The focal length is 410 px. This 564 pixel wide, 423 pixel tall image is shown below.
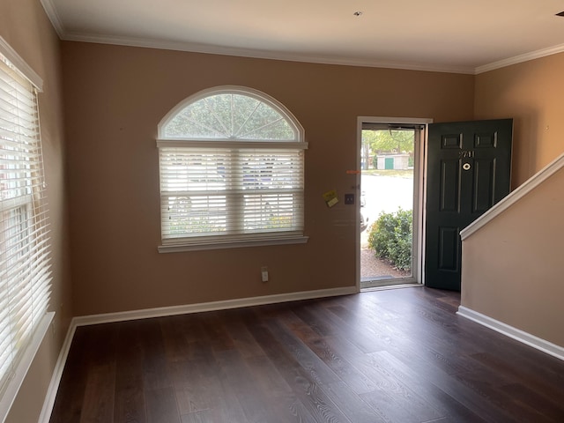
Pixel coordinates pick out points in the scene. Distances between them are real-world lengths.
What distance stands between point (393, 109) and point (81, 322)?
3.86 metres

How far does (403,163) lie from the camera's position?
16.4ft

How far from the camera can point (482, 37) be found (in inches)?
146

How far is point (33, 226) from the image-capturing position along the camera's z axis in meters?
2.36

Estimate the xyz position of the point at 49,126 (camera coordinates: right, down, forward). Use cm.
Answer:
(-163, -60, 290)

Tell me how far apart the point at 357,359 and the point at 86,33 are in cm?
345

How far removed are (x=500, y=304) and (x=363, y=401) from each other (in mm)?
1781

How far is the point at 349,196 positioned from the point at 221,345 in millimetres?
2149

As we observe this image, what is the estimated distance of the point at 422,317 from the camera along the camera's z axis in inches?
154

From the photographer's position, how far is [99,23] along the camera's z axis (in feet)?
10.7

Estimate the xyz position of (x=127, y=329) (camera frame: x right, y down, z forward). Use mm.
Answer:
(-1376, 1047, 3660)

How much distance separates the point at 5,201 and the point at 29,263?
1.40ft

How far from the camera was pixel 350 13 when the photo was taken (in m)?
3.12

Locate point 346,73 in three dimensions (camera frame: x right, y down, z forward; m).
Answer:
(0.70, -1.48, 4.42)

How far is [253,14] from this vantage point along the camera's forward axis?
3.13 meters

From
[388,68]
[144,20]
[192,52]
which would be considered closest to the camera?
[144,20]

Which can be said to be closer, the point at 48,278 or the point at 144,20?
the point at 48,278

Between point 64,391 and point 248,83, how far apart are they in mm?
3004

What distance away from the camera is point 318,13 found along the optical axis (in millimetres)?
3119

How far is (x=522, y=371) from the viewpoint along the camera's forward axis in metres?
2.86

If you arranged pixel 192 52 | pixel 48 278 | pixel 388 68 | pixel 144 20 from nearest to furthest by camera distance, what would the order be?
pixel 48 278
pixel 144 20
pixel 192 52
pixel 388 68

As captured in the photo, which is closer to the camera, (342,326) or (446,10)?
(446,10)

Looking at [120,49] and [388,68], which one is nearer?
[120,49]
